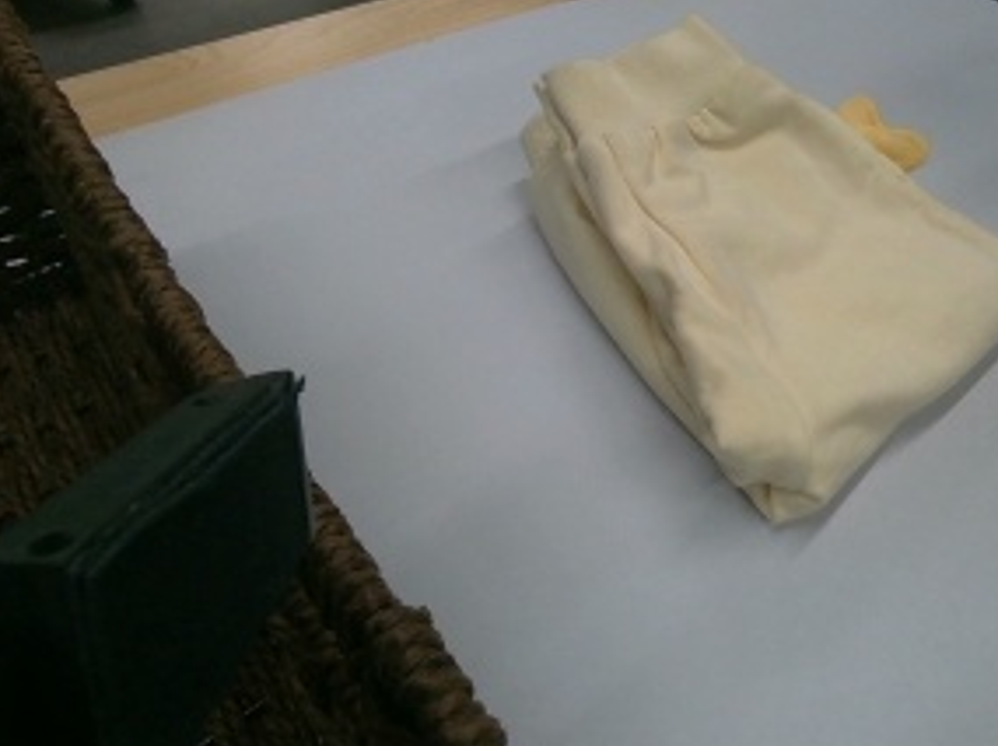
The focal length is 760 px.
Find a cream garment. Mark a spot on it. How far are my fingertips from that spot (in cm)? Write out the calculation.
Where the fingertips would meet: at (653, 401), depth ~ 11.4 cm
Cream garment: at (803, 295), depth ~ 28.1 cm
Forward = object depth - fingertip depth = 28.1 - 11.4 = 16.7 cm
Right of the fingertips ~ 7.0 cm
Down from the fingertips ~ -2.8 cm
Distance = sqrt(forward**2 + right**2 + down**2) = sqrt(16.7**2 + 7.0**2 + (-2.8)**2) = 18.3 cm
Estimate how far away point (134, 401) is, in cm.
24.3
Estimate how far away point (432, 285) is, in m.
0.305
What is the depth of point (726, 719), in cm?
20.7
